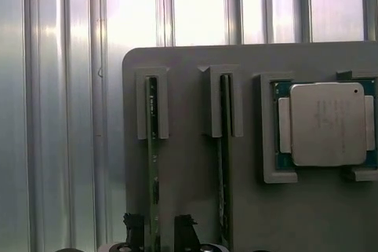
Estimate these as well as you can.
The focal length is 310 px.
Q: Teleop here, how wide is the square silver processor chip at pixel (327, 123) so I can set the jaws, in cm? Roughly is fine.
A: 4
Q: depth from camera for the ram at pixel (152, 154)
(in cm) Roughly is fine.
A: 16
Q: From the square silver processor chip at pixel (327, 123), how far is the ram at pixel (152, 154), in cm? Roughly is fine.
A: 9
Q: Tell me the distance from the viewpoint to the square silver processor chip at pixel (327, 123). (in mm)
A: 157
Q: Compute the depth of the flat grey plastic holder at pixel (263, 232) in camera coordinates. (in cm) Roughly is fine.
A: 17
